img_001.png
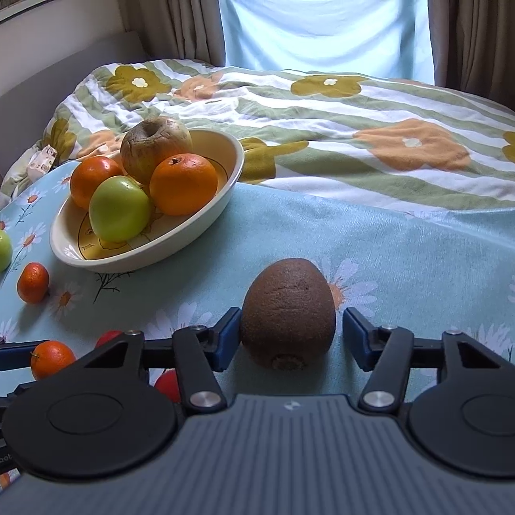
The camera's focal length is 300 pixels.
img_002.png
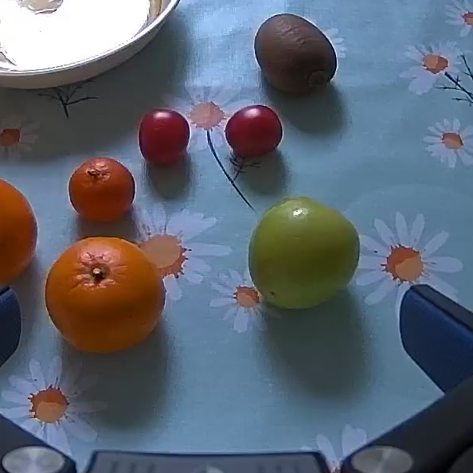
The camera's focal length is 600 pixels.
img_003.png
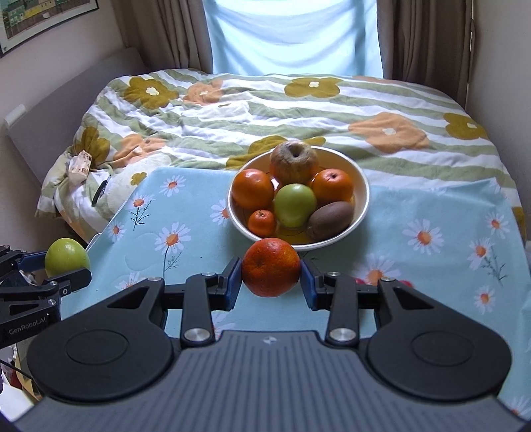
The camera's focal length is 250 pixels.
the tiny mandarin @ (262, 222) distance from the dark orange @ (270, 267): 18.0 centimeters.
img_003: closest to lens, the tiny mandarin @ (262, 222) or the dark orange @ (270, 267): The dark orange.
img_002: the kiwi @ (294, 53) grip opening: 4.8 centimeters.
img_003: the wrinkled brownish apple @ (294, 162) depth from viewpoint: 33.0 centimeters.
